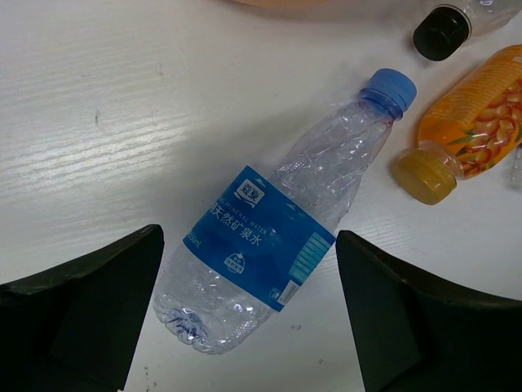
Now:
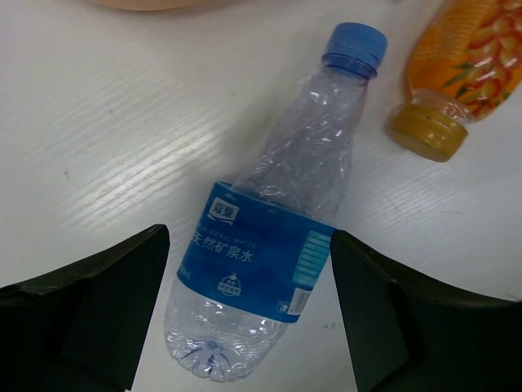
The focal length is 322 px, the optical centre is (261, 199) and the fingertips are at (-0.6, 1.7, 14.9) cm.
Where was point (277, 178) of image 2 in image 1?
[301, 178]
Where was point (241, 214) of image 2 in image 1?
[263, 200]
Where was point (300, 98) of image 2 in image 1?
[330, 118]
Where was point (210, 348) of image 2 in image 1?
[194, 321]
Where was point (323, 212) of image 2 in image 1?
[326, 220]
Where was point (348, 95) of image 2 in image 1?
[378, 127]
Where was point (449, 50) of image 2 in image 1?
[460, 117]
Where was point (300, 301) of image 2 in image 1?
[289, 293]
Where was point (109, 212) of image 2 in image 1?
[127, 167]
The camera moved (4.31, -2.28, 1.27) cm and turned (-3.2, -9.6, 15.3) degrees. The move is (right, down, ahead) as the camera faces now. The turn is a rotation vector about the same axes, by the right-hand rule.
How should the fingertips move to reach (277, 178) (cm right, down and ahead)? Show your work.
Match in image 1: (301, 178)
Lens distortion: small
With the camera's turn undone = (301, 178) rotated by (3.2, 9.6, -15.3) degrees = (347, 141)
Shift in x = 347 − 277 = 70 px
Pixels from centre = 347 − 261 = 86 px
Depth = (focal length × move right − pixels from centre × move ahead) / shift = (322 × 4.31 − 86 × 1.27) / 70 = (1387.82 − 109.22) / 70 = 1278.6 / 70 = 18.3 cm
Right of the camera = (x − centre x) × depth / focal length = (277 − 261) × 18.3 / 322 = 0.9 cm
Down from the camera = (y − centre y) × depth / focal length = (178 − 199) × 18.3 / 322 = -1.2 cm
Offset = (right, down, depth) − fingertips = (0.9, -1.2, 18.3) − (-0.6, 1.7, 14.9) = (1.5, -2.9, 3.4) cm
If I closed now, would that point be between the fingertips? no
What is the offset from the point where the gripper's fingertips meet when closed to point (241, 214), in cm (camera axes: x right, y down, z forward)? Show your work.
Match in image 1: (263, 200)
Lens distortion: small
With the camera's turn undone = (263, 200) rotated by (3.2, 9.6, -15.3) degrees = (315, 174)
Shift in x = 315 − 241 = 74 px
Pixels from centre = 315 − 261 = 54 px
Depth = (focal length × move right − pixels from centre × move ahead) / shift = (322 × 4.31 − 54 × 1.27) / 74 = (1387.82 − 68.58) / 74 = 1319.24 / 74 = 17.8 cm
Right of the camera = (x − centre x) × depth / focal length = (241 − 261) × 17.8 / 322 = -1.1 cm
Down from the camera = (y − centre y) × depth / focal length = (214 − 199) × 17.8 / 322 = 0.8 cm
Offset = (right, down, depth) − fingertips = (-1.1, 0.8, 17.8) − (-0.6, 1.7, 14.9) = (-0.5, -0.9, 2.9) cm
If I closed now, would that point be between the fingertips? no
